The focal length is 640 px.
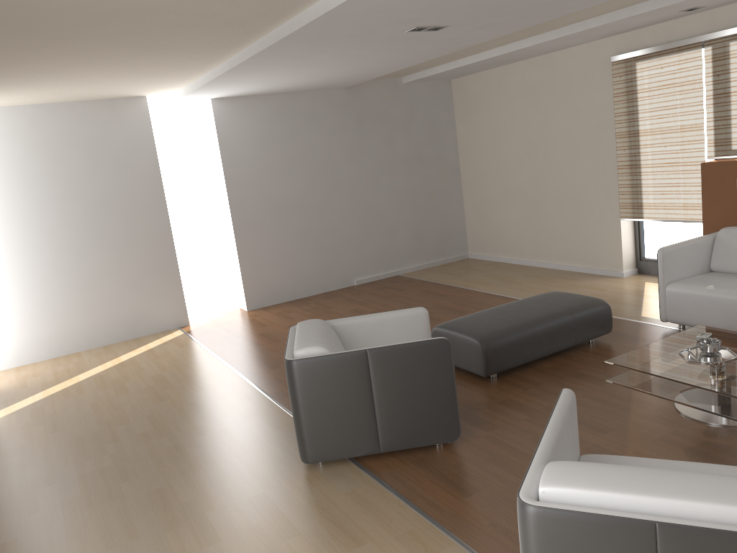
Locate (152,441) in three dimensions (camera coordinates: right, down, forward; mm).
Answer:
(-1440, 1100, 4251)

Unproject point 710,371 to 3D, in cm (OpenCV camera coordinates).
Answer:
(180, 50, 336)

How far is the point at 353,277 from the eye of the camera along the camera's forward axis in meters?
8.40

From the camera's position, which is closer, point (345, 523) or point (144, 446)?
point (345, 523)

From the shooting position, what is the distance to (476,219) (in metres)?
8.98

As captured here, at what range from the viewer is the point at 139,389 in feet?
17.6

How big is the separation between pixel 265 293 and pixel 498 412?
4400mm

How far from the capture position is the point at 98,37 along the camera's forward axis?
12.9 ft

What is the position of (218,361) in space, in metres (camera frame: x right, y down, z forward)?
(-1.38, 0.78, 5.86)

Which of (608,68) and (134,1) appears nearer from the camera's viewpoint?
(134,1)

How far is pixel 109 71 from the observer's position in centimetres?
515

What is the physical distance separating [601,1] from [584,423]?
2918 mm

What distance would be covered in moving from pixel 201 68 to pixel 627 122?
420cm

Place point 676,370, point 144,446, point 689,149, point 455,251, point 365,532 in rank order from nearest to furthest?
1. point 365,532
2. point 676,370
3. point 144,446
4. point 689,149
5. point 455,251

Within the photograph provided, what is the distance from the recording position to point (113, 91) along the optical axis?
20.6ft

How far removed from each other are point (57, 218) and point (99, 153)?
0.81 metres

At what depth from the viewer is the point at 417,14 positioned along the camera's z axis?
4110 millimetres

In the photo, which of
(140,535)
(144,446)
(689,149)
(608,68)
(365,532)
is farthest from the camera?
(608,68)

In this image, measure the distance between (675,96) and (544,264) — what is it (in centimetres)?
259

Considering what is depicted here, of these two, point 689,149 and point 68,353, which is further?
point 68,353

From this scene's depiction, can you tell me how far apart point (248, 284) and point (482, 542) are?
544 cm

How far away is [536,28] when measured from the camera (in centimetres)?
585

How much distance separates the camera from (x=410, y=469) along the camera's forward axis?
343 cm
